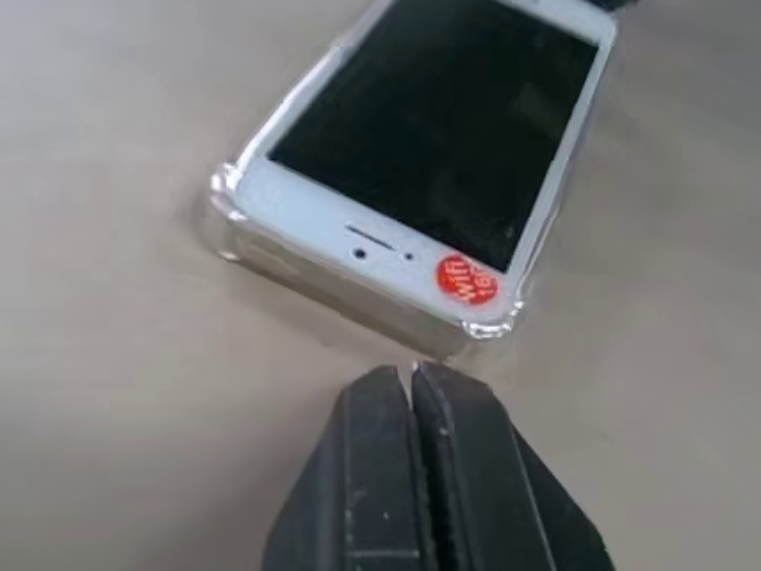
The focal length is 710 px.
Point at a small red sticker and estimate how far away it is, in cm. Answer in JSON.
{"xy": [464, 281], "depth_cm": 11.5}
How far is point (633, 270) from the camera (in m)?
0.142
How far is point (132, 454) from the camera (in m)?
0.093
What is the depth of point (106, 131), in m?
0.127
